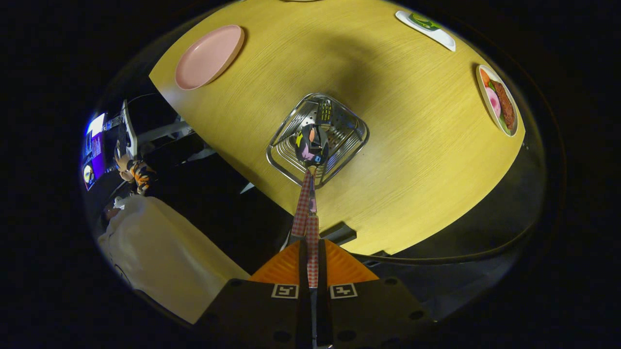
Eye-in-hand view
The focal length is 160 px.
The estimated depth of the yellow wooden table at pixel x=413, y=145 from the camera is 21.6 cm.
distance from pixel x=386, y=208 to pixel x=356, y=81 is roughly 25.9 cm
Measured from the camera, pixel x=373, y=71 is 16.9 cm away.
